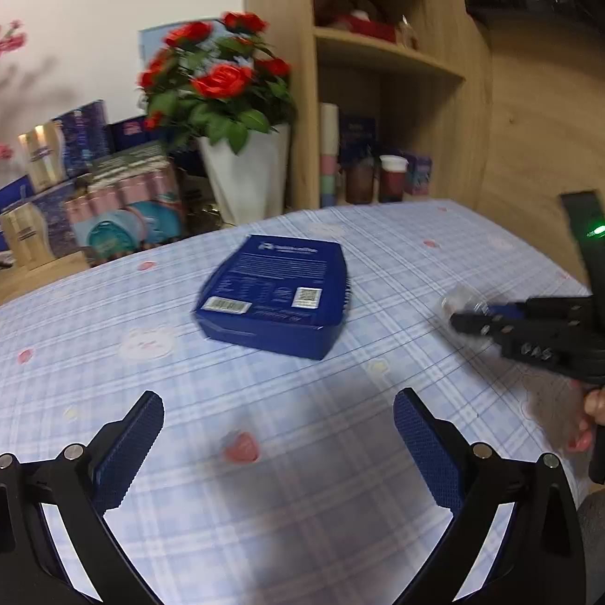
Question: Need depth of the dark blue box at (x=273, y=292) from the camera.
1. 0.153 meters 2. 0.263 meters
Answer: 2

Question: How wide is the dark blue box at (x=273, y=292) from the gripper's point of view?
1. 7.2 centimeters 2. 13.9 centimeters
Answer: 2

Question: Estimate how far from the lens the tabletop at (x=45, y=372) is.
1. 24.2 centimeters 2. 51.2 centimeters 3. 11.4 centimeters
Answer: 1

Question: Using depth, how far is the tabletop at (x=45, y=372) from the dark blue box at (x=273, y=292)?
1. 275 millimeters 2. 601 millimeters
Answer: 1

